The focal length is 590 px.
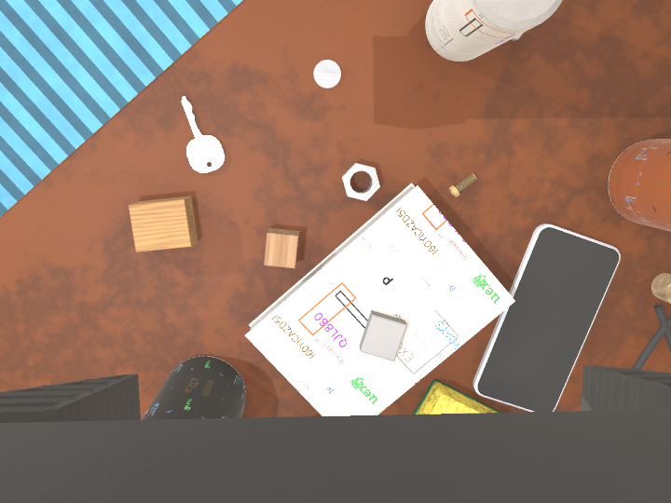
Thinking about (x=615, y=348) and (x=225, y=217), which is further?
(x=615, y=348)

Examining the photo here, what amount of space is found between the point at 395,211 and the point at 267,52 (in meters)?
0.152

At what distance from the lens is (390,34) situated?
0.437 metres

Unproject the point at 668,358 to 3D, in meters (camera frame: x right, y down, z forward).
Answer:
(0.278, 0.089, 0.492)

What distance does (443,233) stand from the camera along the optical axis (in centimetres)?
43.8

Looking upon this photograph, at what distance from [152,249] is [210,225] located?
4.8 cm

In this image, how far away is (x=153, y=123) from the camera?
443 mm

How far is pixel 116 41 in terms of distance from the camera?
121.4 centimetres

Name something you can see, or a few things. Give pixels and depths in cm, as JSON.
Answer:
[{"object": "coin", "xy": [327, 74], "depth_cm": 43.9}, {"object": "book", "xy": [390, 280], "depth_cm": 44.3}, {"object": "can", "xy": [481, 24], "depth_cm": 32.6}, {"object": "block", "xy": [382, 335], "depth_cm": 43.6}, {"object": "nut", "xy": [370, 189], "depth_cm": 44.4}, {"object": "bolt", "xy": [462, 185], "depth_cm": 45.3}]

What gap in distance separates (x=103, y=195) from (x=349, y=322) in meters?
0.212

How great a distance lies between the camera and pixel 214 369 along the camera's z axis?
1.482ft

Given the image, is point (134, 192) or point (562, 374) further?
point (562, 374)

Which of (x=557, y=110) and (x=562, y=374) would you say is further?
(x=562, y=374)

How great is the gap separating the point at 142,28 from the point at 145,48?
4.1cm

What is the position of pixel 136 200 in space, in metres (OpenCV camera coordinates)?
(-0.153, -0.039, 0.453)

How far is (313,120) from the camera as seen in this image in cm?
44.6

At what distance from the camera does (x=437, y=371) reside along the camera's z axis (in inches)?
19.16

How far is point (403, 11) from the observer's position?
0.434 metres
